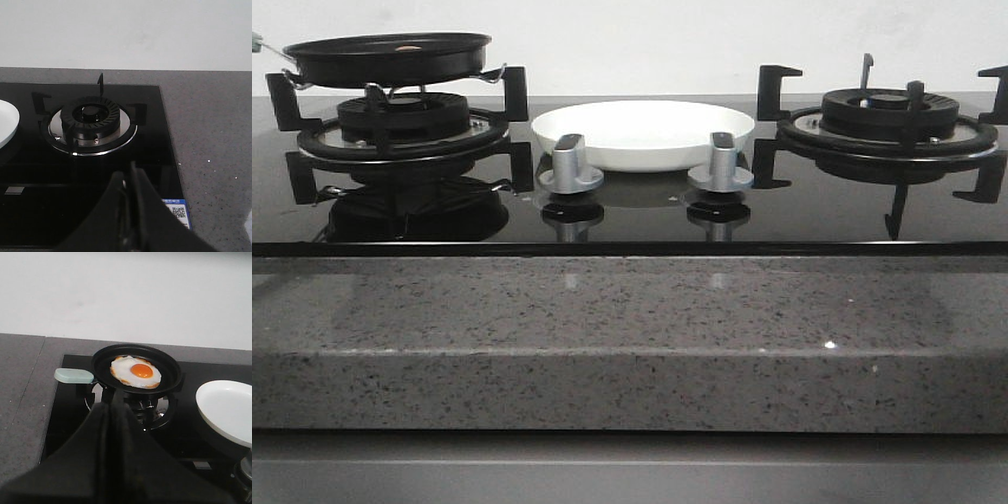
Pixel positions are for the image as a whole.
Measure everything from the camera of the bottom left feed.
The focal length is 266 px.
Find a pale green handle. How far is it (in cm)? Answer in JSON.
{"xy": [72, 375], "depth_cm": 39.1}
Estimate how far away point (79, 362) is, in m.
0.632
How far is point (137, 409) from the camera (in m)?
0.447
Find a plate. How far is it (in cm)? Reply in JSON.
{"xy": [241, 413], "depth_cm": 52.1}
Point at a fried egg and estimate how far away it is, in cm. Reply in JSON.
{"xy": [135, 372], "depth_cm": 47.7}
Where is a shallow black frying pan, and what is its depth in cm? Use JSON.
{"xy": [101, 364], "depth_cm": 49.6}
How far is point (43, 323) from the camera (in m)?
0.717
